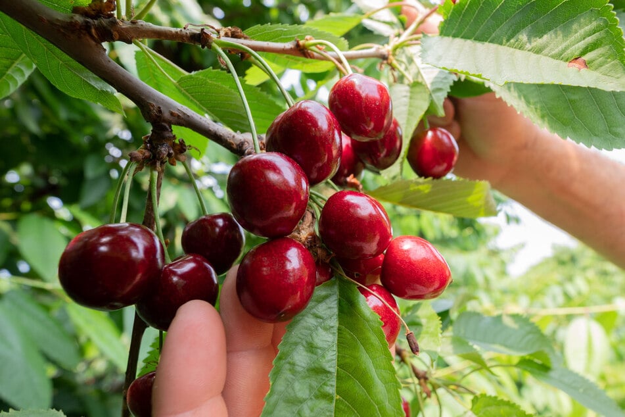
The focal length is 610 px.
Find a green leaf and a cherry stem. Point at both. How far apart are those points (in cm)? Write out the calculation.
Green leaf: at (334, 360), depth ≈ 17.3 cm
Cherry stem: at (242, 96), depth ≈ 18.9 cm
Difference across the image ≈ 8.3 cm
Depth difference = 18.9 − 17.3 = 1.6 cm
Distance = √(difference across the image² + depth difference²) = √(8.3² + 1.6²) = 8.5 cm
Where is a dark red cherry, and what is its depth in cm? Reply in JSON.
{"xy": [111, 265], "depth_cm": 16.4}
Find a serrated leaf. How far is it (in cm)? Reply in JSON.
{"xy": [440, 195], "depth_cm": 23.6}
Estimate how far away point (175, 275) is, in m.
0.177
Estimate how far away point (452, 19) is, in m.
0.211
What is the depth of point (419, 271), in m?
0.186
